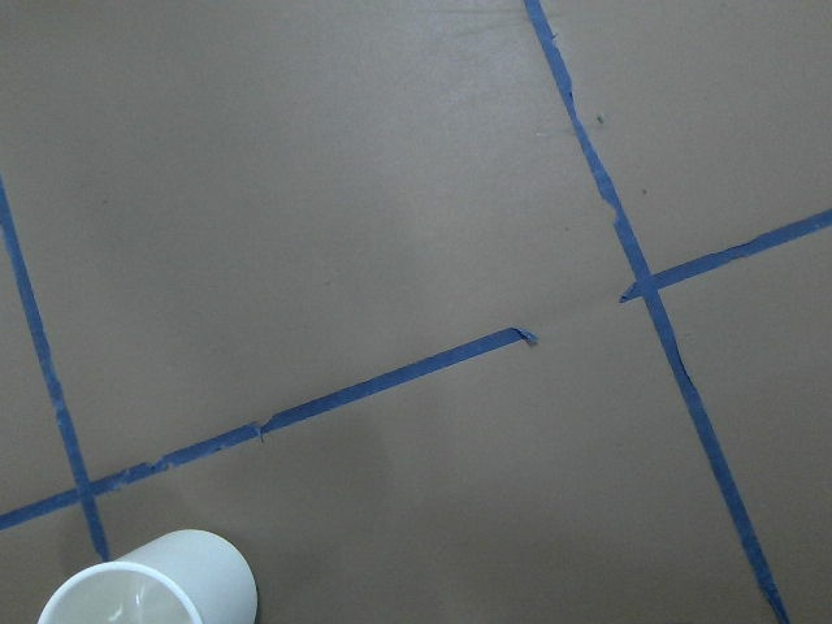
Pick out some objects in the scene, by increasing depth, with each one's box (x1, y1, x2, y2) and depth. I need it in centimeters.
- white cup: [39, 529, 257, 624]; 32.1 cm
- blue tape: [524, 0, 789, 624]; 37.1 cm

